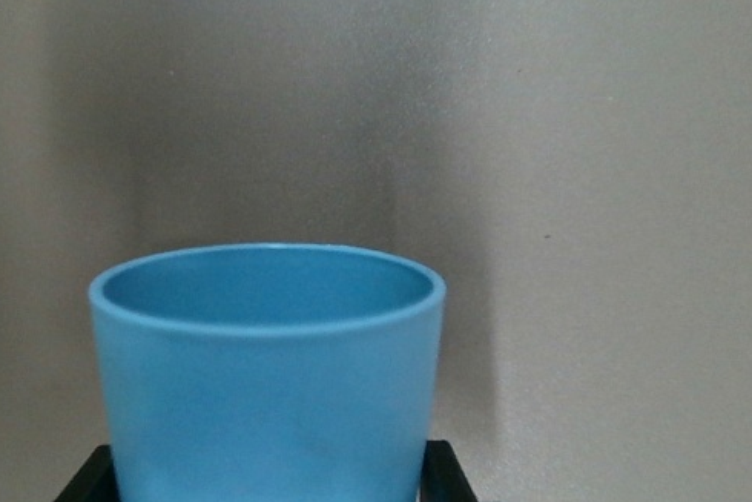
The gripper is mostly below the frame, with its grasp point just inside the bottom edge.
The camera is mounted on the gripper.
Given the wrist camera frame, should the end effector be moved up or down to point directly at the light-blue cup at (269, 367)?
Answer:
up
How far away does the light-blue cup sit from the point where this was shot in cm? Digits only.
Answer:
10.8
